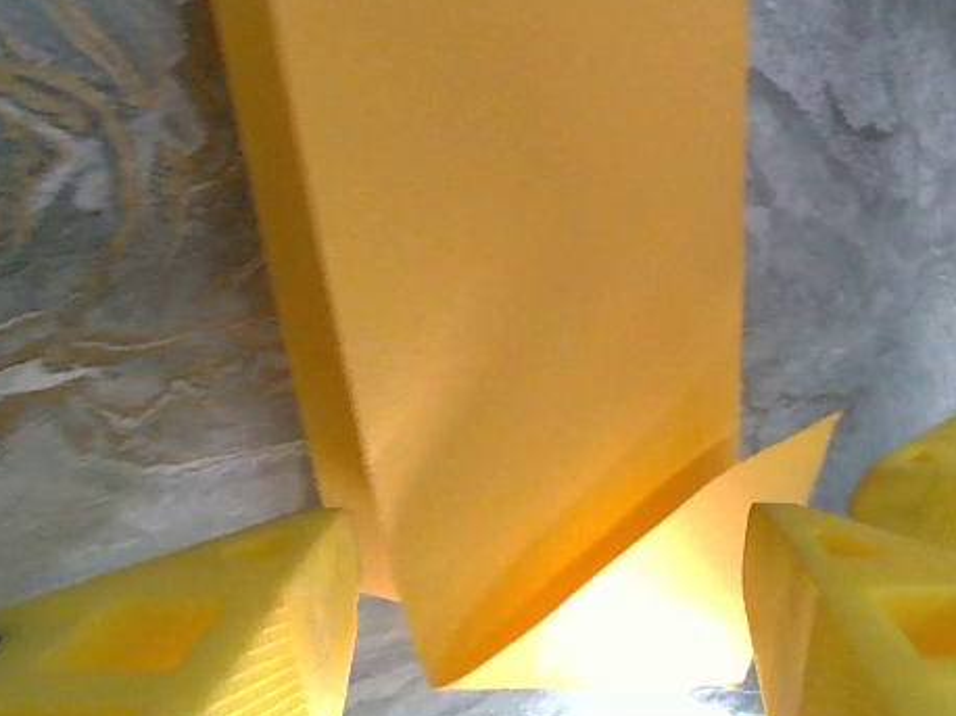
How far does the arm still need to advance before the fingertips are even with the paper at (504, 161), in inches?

1.5

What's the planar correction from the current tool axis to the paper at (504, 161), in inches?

left 0.2, up 1.3

